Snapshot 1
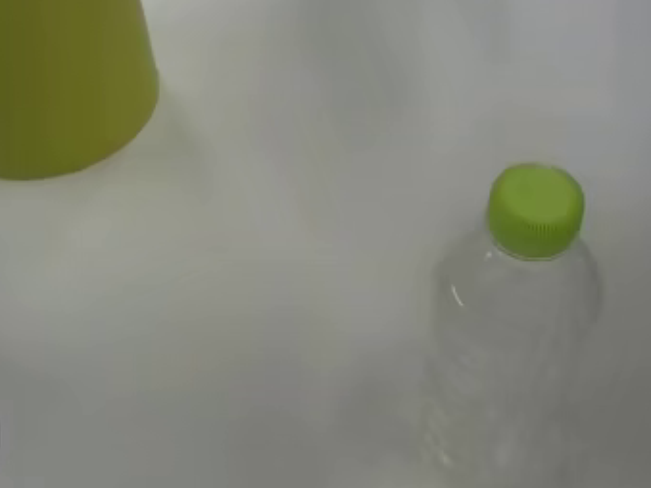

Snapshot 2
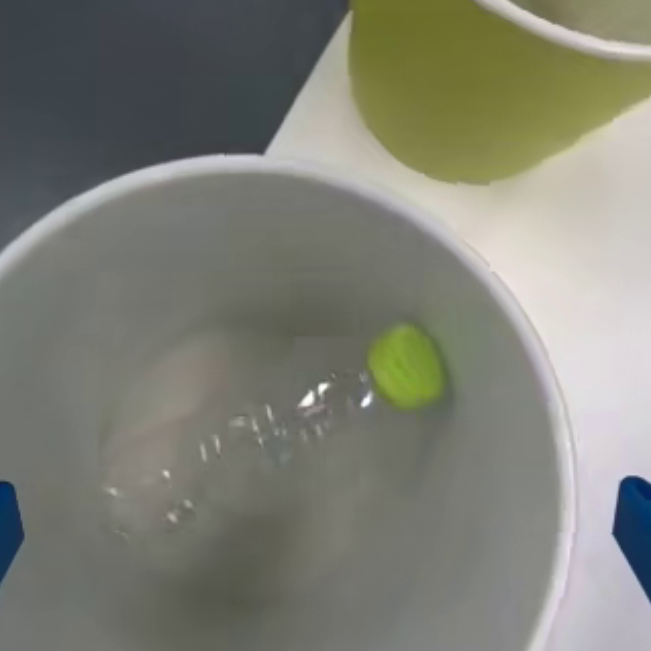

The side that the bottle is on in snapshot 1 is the right.
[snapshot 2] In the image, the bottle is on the left.
